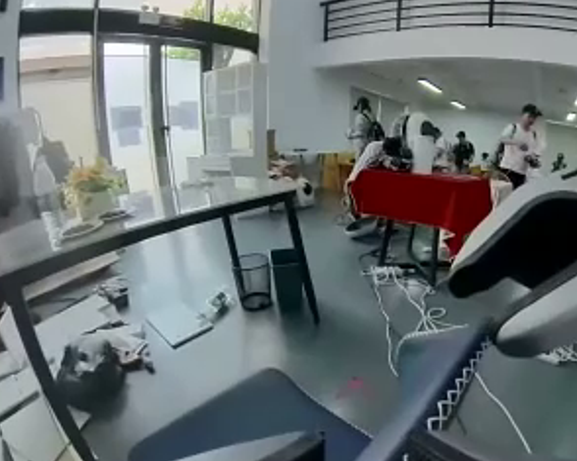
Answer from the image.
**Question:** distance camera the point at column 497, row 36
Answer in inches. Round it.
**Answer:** The depth is 134 in.

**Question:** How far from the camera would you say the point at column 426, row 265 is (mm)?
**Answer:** 2060 mm, roughly.

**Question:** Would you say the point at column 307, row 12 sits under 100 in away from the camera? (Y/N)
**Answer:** N

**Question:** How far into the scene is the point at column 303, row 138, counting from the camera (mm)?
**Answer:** Looks like 5674 mm.

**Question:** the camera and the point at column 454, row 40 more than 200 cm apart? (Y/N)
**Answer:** Y

